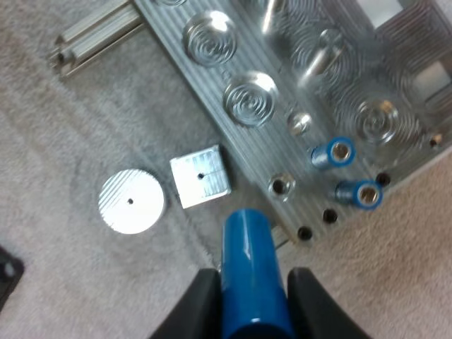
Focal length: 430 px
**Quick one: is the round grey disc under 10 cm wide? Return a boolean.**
True

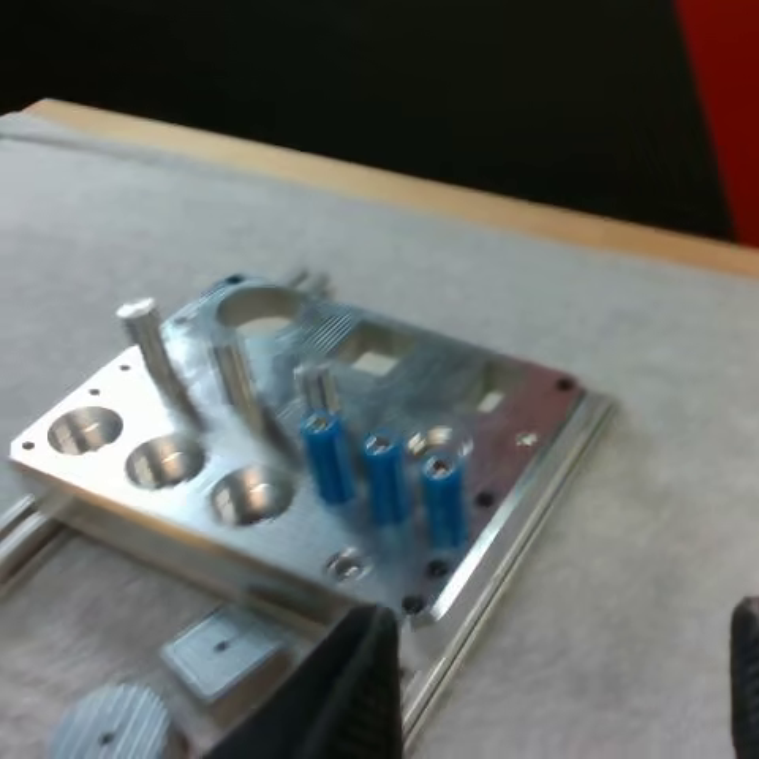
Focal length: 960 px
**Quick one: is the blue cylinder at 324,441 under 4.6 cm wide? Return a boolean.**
True

